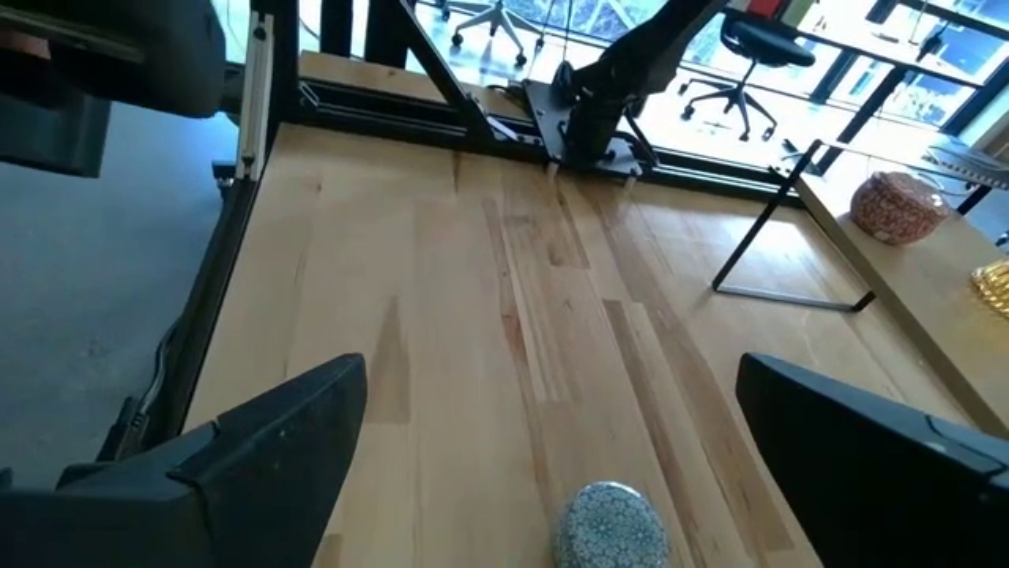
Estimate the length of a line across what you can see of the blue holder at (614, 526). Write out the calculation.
Real size ≈ 6.3 cm
Edges: (558, 524), (662, 524)
Size in pixels = 662 - 558 = 104 px
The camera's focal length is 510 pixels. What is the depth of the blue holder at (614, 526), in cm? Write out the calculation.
Depth = focal length · real size / size in pixels = 510 · 6.3 / 104 = 30.9 cm
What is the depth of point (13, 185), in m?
1.402
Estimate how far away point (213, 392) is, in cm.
32.2
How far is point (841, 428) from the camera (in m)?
0.078
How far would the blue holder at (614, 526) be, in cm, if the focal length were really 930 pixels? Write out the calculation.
Depth = focal length · real size / size in pixels = 930 · 6.3 / 104 = 56.3 cm
